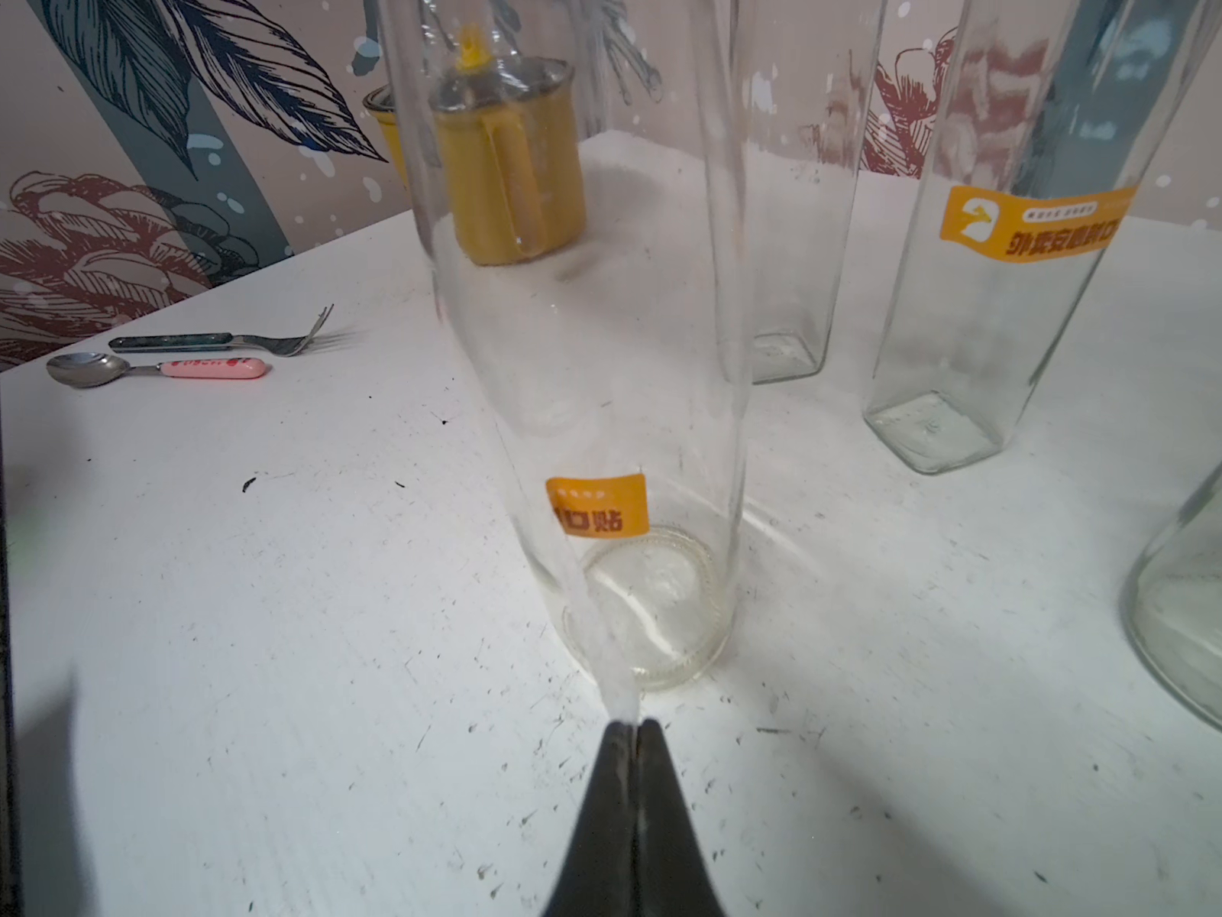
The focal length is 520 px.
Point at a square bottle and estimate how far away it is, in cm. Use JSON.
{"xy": [974, 318], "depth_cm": 19.7}
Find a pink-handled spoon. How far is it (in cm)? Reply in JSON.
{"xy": [165, 367], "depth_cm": 38.7}
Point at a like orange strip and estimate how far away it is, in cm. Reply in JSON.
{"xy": [1030, 223], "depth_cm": 17.1}
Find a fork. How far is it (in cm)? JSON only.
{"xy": [221, 341], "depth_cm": 40.9}
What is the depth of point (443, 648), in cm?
21.7
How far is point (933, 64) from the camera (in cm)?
48.3
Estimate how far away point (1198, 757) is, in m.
0.16
